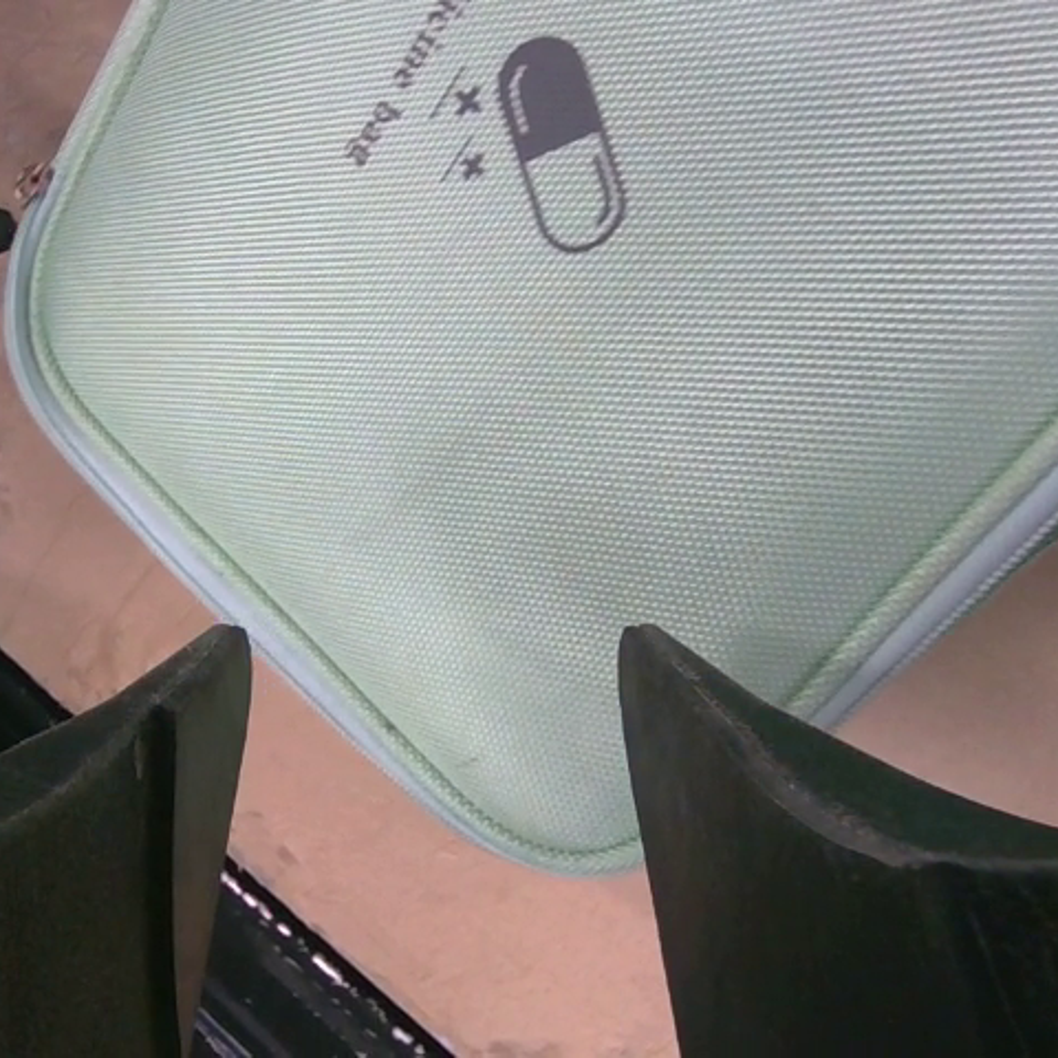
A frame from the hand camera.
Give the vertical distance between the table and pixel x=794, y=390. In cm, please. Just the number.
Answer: 9.7
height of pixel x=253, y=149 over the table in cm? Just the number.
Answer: 9.4
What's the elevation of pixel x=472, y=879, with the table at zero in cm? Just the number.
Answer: 0.0
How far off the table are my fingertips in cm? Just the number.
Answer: 14.2
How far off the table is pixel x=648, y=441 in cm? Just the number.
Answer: 9.7
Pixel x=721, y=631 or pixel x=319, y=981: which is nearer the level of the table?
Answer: pixel x=319, y=981
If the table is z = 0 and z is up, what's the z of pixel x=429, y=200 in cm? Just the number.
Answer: 9.6
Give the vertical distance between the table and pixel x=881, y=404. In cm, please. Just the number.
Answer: 9.7
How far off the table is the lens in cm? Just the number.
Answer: 27.2
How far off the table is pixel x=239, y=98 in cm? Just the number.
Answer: 9.4
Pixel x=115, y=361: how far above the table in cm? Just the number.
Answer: 9.1
